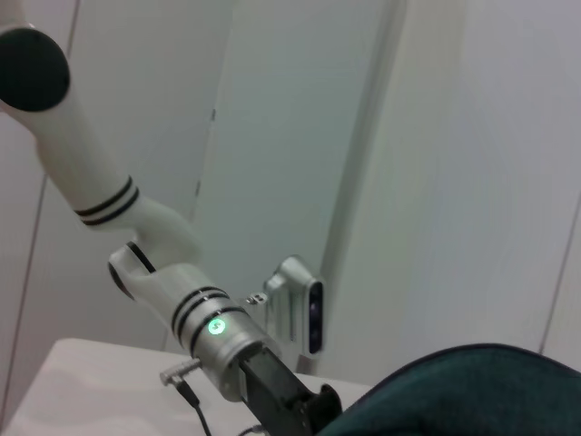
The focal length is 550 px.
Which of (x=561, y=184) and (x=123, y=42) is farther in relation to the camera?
(x=123, y=42)

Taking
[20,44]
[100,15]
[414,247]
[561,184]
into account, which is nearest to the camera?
[20,44]

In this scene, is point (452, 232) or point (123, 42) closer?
point (452, 232)

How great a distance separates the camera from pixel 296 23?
136.8 cm

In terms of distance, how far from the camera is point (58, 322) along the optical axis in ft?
5.23

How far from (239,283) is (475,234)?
0.81 m

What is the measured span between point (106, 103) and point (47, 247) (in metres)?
0.44

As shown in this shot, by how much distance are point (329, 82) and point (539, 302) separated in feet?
2.79

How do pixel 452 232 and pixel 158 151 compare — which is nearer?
pixel 452 232

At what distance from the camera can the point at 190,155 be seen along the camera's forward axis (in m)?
1.51

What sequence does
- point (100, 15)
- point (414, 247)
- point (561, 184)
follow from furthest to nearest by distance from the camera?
point (100, 15) > point (414, 247) > point (561, 184)

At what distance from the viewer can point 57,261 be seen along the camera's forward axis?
5.140 feet

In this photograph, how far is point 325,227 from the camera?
1.40 meters

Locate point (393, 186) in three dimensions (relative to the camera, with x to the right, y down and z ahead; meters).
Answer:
(0.191, -0.066, 1.085)

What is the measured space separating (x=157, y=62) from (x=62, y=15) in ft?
0.88

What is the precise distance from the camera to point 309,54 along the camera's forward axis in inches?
53.95

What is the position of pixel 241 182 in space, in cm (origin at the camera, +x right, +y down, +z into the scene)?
(-14.8, -10.1, 146.1)

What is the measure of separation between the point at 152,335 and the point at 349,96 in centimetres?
86.8

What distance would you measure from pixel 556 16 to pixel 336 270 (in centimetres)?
72.8

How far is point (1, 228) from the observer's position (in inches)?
60.43

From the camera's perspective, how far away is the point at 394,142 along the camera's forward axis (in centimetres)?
111.6

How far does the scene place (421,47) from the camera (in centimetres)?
107.4

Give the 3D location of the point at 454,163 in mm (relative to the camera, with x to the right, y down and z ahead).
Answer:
(256, -91, 896)
